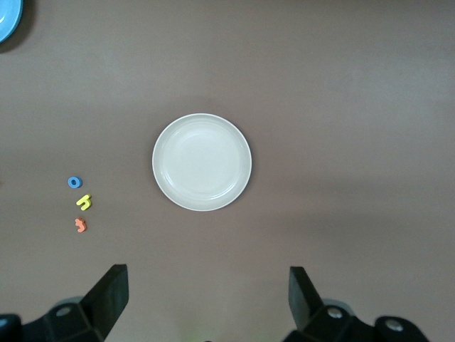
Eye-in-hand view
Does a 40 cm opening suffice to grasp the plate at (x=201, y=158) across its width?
yes
